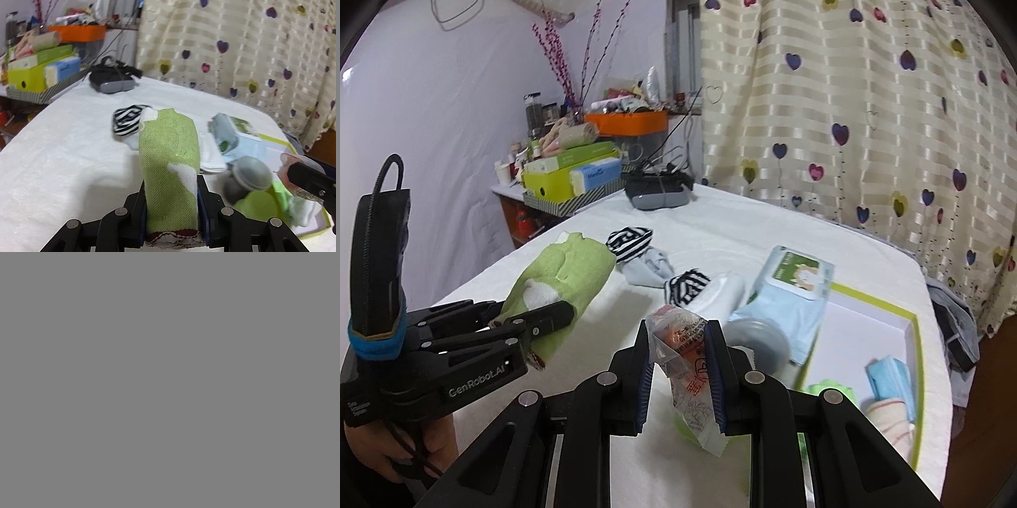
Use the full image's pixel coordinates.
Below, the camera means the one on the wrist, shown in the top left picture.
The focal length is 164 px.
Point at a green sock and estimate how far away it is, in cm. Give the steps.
Position in the image: (170, 159)
Edge pixels: (143, 177), (196, 177)
Size in the image = 196 - 143 = 53 px
Actual size ~ 3.3 cm
Depth = focal length * actual size / size in the image = 164 * 3.3 / 53 = 10.2 cm
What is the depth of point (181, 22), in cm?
58.2
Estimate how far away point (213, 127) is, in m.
0.372
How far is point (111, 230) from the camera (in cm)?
6.3
